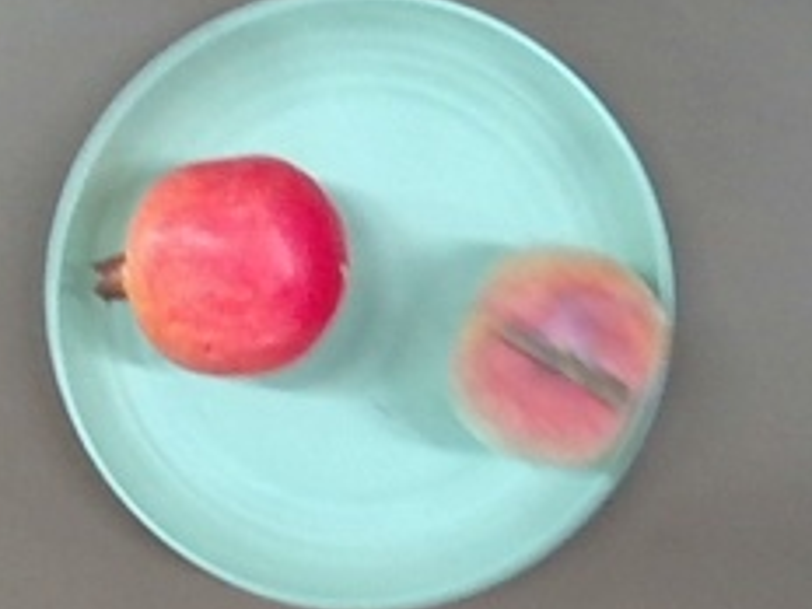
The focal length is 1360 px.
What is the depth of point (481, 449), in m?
0.522
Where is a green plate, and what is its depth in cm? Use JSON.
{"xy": [376, 470], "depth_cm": 52.5}
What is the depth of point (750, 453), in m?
0.525
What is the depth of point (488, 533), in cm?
52.0
